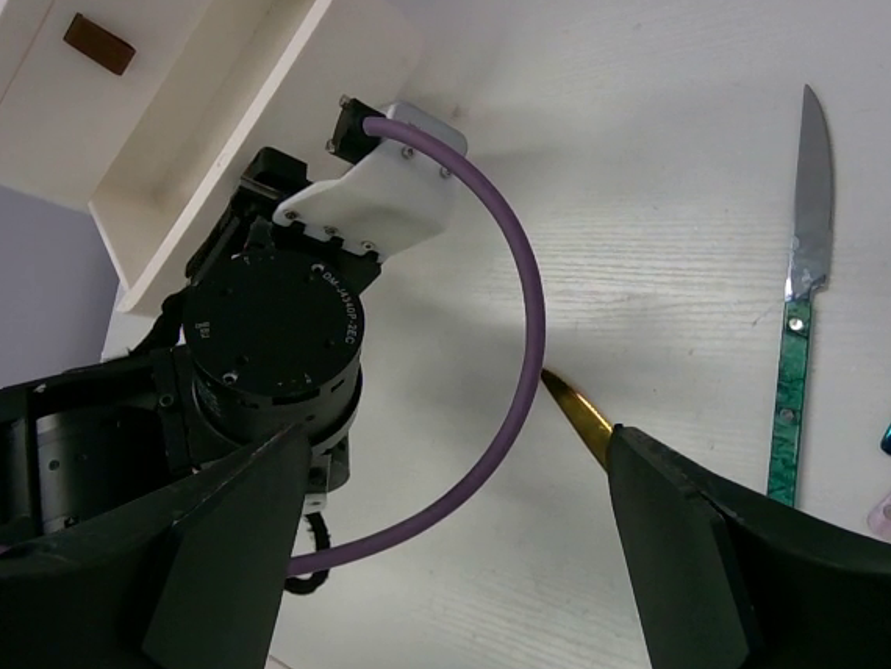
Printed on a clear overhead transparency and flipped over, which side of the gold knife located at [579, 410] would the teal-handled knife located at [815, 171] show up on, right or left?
Left.
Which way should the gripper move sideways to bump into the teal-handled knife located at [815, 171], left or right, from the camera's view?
Right.
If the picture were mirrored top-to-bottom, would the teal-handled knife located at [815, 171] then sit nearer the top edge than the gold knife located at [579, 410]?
No.
